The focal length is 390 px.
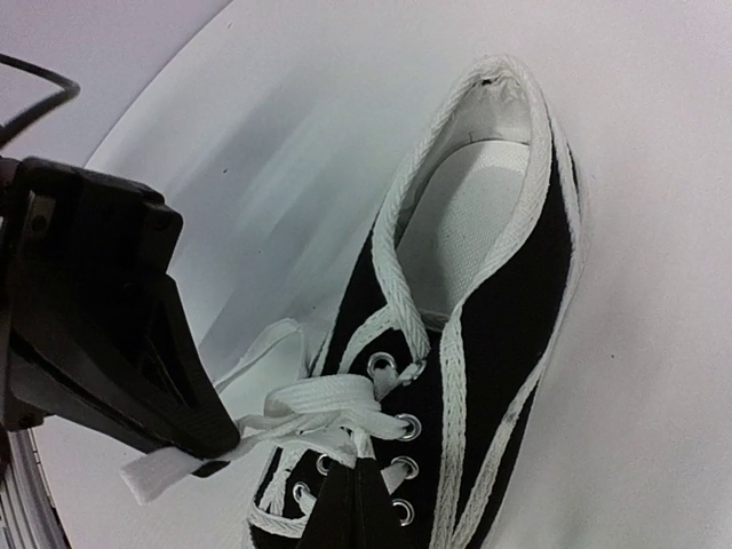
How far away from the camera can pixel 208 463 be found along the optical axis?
9.6 cm

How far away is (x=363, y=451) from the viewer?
3.88 inches

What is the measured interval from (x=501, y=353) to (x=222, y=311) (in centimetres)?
17.9

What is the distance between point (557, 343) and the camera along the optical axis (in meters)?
0.15

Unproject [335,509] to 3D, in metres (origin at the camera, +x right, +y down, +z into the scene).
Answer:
(-0.004, 0.047, 0.069)

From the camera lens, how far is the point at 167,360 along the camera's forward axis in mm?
120

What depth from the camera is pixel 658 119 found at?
160 mm

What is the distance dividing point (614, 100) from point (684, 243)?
3.70 inches

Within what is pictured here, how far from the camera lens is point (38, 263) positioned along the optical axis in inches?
3.70

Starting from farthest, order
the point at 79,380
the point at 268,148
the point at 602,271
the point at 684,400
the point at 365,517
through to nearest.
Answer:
the point at 268,148, the point at 602,271, the point at 684,400, the point at 79,380, the point at 365,517

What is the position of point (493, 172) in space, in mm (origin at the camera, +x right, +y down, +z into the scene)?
(55, -42, 149)

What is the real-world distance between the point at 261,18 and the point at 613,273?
0.47 m

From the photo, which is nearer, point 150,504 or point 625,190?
point 625,190

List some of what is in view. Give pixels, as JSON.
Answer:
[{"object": "crossed laces", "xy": [333, 400]}]

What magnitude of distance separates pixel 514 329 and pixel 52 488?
15.44 inches

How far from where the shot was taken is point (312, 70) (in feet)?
0.98

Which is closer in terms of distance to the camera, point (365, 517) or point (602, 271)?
point (365, 517)

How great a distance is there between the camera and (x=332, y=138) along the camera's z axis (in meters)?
0.25
